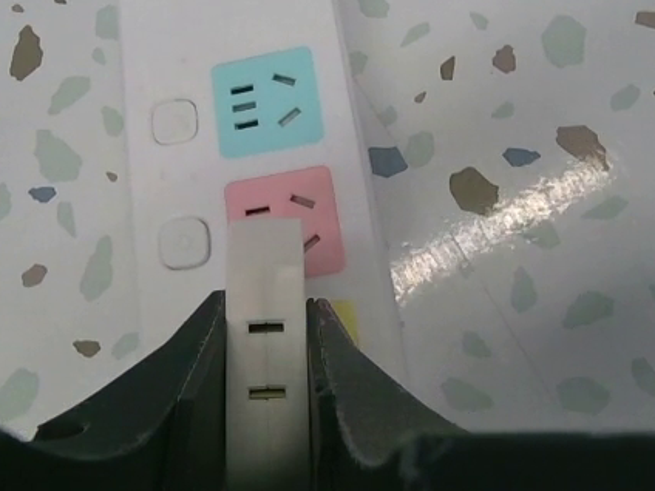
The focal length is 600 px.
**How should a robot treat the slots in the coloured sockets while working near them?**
Keep metal parts and liquids well away from the slots, since they may be live.

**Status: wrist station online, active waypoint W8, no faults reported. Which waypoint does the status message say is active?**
The active waypoint is W8.

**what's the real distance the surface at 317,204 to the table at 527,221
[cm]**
7.4

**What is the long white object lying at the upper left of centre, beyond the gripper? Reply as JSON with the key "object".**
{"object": "power strip"}

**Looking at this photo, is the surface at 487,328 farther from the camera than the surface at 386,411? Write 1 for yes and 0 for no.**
1

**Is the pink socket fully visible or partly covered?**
partly covered

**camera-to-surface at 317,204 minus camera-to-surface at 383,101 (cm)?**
-3.7

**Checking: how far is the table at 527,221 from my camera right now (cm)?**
20.5

